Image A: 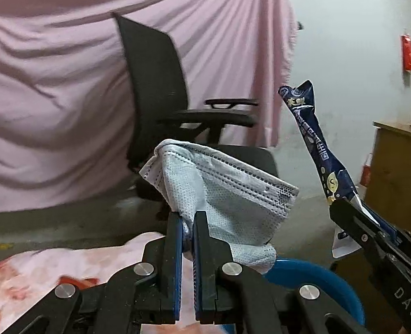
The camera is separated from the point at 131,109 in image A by 98.7 centimetres.
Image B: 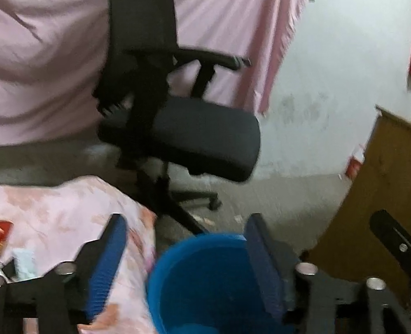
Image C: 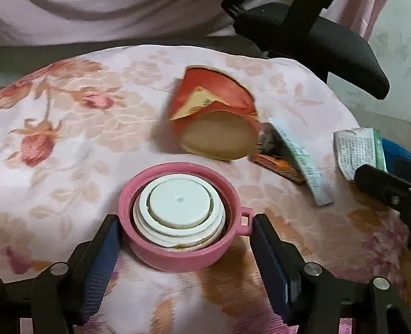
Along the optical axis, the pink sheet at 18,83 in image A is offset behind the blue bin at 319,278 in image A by 31.4 centimetres.
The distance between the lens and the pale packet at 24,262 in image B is 19.7 centimetres.
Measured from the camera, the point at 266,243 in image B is 9.2 centimetres away.
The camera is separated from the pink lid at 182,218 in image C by 10.8 centimetres.
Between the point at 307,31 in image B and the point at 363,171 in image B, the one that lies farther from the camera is the point at 307,31 in image B.
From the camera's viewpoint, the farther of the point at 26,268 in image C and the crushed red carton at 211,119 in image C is the crushed red carton at 211,119 in image C.
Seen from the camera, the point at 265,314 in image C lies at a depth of 10.2 centimetres.
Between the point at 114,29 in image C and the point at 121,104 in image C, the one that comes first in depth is the point at 121,104 in image C.
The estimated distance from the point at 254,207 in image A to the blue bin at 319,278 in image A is 41.1 centimetres.
